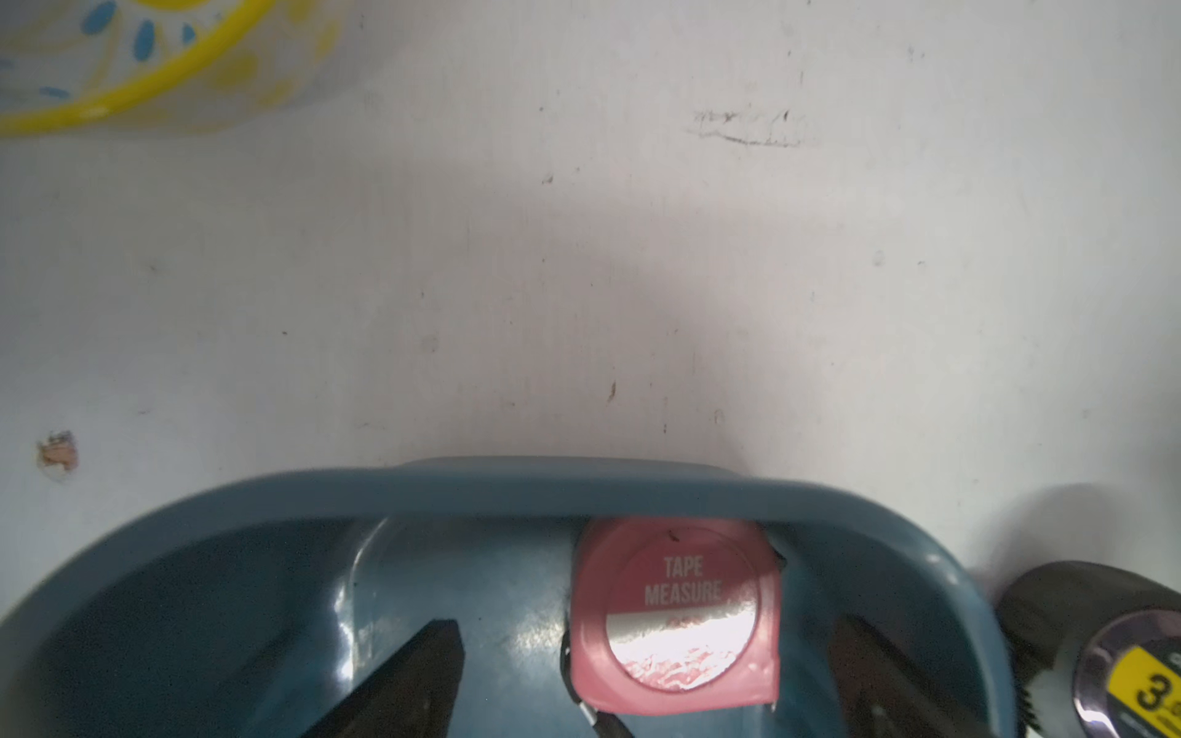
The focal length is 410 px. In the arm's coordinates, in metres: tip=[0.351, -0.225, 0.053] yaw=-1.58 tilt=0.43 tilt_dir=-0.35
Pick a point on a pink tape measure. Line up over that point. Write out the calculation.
Pink tape measure: pixel (678, 607)
Where the gripper would land: (617, 615)
Gap right in the image ≈ 0.015 m
Gap up in the image ≈ 0.001 m
Image right, in the arm's axes = (cos(yaw), sin(yaw)) = (cos(-1.58), sin(-1.58)) = (-0.009, -1.000)
Image up, in the arm's axes = (-sin(yaw), cos(yaw)) = (1.000, -0.009)
Move = gap right · image right + gap up · image up = 0.015 · (-0.009, -1.000) + 0.001 · (1.000, -0.009) = (0.001, -0.015) m
Target = tip + move = (0.351, -0.225) + (0.001, -0.015) = (0.352, -0.240) m
Distance to move = √(0.001² + (-0.015)²) = 0.015 m
Lined up before moving (within 0.02 m)? 0.015 < 0.02, so yes
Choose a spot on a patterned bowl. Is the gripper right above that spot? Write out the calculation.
Patterned bowl: pixel (127, 56)
Where the gripper would land: (617, 615)
Gap right in the image ≈ -0.104 m
Gap up in the image ≈ 0.119 m
Image right, in the arm's axes = (cos(yaw), sin(yaw)) = (cos(-1.58), sin(-1.58)) = (-0.009, -1.000)
Image up, in the arm's axes = (-sin(yaw), cos(yaw)) = (1.000, -0.009)
Move = gap right · image right + gap up · image up = -0.104 · (-0.009, -1.000) + 0.119 · (1.000, -0.009) = (0.120, 0.103) m
Target = tip + move = (0.351, -0.225) + (0.120, 0.103) = (0.471, -0.122) m
Distance to move = √(0.120² + 0.103²) = 0.158 m
Lined up (within 0.02 m)? 0.158 ≥ 0.02, so no
